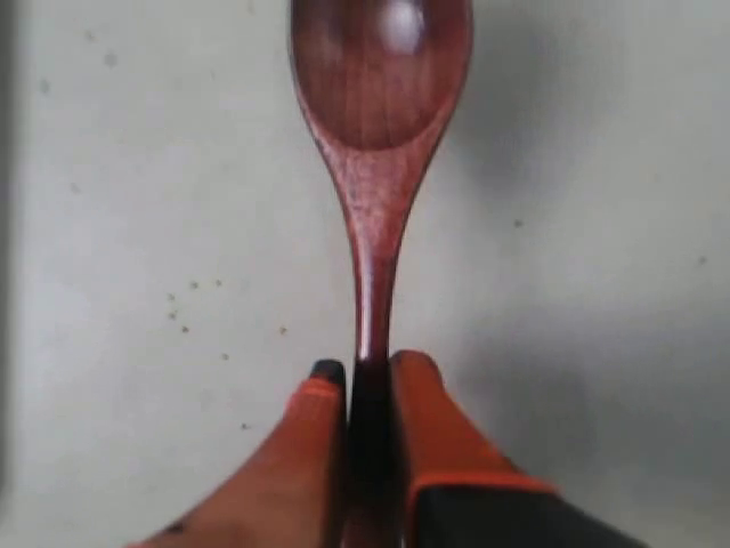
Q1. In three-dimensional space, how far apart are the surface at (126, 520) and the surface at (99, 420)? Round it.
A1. Roughly 0.03 m in a straight line.

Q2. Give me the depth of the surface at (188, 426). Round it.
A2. It's 0.16 m away.

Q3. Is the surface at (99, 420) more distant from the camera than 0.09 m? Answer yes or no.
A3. Yes.

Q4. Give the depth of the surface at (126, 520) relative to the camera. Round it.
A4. It's roughly 0.16 m from the lens.

